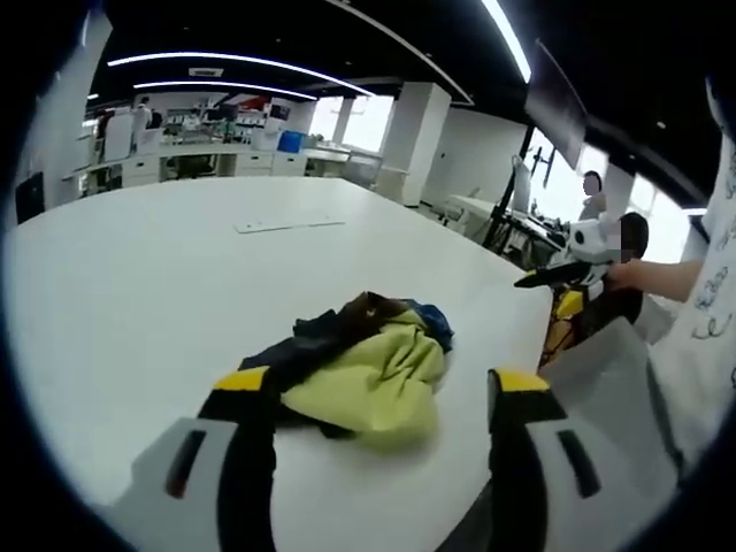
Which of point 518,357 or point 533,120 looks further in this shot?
point 533,120

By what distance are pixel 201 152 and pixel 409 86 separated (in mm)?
4033

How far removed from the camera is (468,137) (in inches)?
176.46

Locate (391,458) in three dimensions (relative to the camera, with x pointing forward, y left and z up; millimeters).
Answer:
(169, -11, -172)

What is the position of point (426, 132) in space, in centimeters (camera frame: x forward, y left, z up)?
(404.1, -89.6, 257.6)

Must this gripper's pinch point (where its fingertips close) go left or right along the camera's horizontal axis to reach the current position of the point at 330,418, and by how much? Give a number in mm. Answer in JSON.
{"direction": "left", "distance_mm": 35}

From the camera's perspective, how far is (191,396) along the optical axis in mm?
153

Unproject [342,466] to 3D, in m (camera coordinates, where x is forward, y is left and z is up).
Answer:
(0.152, 0.031, -0.168)

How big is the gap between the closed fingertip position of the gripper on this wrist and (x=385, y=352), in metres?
0.101

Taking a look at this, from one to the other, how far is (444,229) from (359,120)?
5.972 meters

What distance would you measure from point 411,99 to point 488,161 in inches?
79.70

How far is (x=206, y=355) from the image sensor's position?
0.656ft

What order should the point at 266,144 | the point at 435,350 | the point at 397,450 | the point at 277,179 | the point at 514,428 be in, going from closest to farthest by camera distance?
1. the point at 514,428
2. the point at 397,450
3. the point at 435,350
4. the point at 277,179
5. the point at 266,144

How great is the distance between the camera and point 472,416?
0.224 m

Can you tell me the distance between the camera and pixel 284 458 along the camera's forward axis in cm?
14.3

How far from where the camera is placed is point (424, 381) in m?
0.226

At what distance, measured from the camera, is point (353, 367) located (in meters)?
0.203

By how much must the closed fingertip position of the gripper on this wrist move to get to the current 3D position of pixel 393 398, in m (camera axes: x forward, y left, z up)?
(0.067, -0.016, -0.065)

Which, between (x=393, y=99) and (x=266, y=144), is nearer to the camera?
(x=266, y=144)

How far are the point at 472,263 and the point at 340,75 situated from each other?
5.871 metres

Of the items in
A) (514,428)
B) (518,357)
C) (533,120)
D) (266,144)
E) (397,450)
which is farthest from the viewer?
(266,144)

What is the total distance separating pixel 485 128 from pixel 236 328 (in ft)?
18.292

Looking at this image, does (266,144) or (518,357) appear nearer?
(518,357)

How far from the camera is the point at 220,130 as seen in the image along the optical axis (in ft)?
13.716

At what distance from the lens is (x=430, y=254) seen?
62.1 cm

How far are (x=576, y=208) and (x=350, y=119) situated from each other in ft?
19.062

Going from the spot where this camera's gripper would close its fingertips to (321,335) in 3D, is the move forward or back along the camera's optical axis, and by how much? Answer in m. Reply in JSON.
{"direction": "forward", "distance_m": 0.082}
